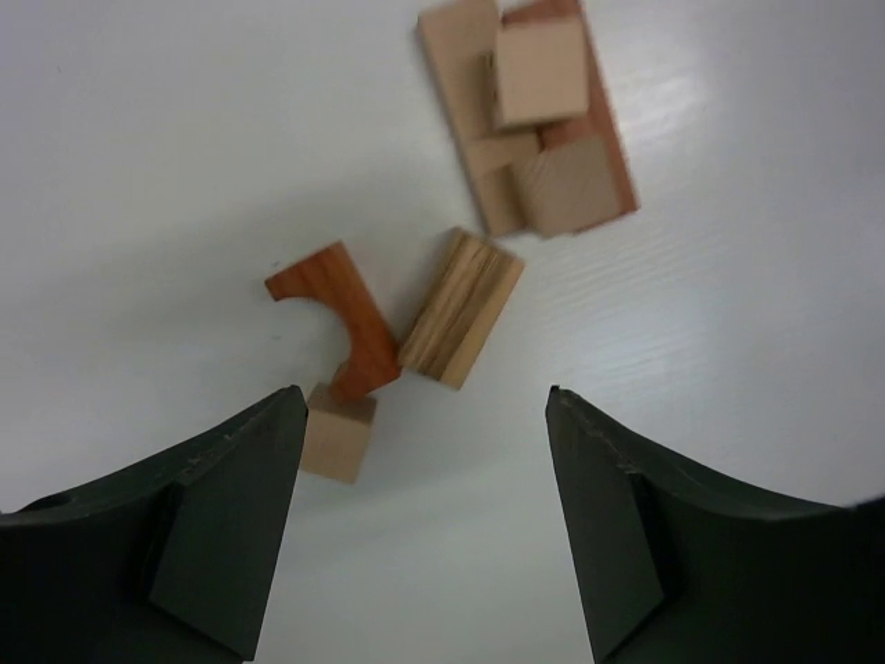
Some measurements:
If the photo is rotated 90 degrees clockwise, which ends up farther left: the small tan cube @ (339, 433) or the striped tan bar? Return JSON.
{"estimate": "the small tan cube"}

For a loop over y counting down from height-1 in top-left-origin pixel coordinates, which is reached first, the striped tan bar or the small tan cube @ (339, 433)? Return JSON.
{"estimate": "the small tan cube"}

